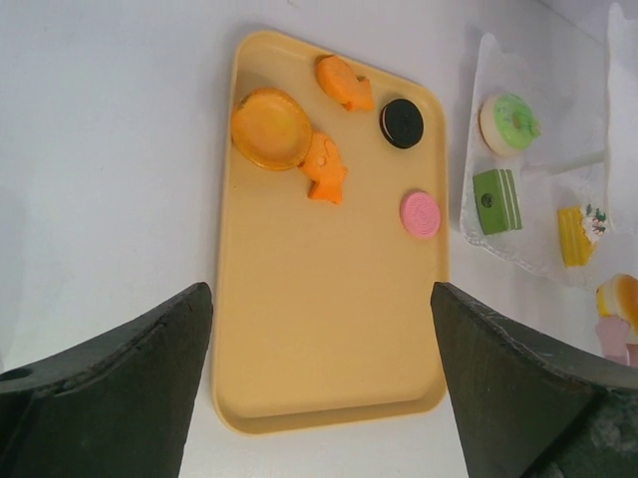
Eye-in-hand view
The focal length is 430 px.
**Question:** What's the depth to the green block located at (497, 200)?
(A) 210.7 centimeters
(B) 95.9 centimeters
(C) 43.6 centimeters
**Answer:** (C) 43.6 centimeters

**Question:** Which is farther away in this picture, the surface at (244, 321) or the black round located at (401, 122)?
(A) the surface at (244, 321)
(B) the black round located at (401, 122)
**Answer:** (B) the black round located at (401, 122)

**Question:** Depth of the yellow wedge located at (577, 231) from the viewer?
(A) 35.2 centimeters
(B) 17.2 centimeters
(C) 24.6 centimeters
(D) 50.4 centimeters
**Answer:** (D) 50.4 centimeters

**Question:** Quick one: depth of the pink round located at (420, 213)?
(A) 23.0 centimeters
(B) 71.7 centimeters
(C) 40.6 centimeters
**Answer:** (C) 40.6 centimeters

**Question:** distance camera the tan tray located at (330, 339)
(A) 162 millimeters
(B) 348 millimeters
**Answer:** (B) 348 millimeters

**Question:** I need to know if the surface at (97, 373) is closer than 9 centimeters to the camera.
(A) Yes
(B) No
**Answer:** (A) Yes

